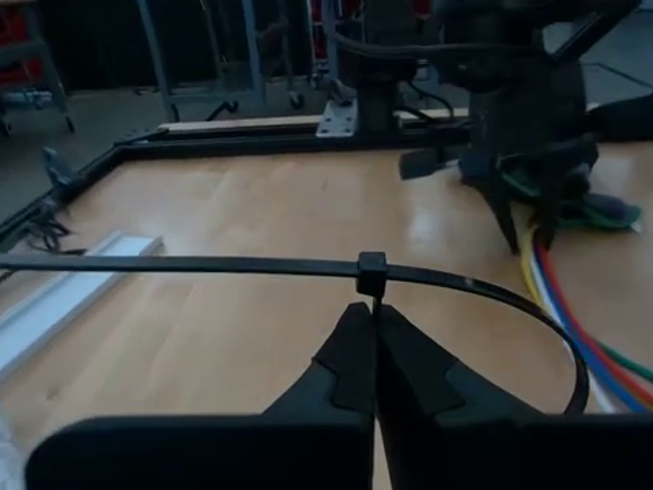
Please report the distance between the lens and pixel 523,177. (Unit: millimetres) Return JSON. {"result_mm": 400}
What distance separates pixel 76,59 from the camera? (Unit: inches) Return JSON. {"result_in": 142.5}
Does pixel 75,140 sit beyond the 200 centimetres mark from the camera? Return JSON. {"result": true}
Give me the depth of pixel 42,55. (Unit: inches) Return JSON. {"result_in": 127.3}
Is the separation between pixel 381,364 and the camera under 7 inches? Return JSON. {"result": true}
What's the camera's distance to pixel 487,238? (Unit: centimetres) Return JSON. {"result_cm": 38.1}
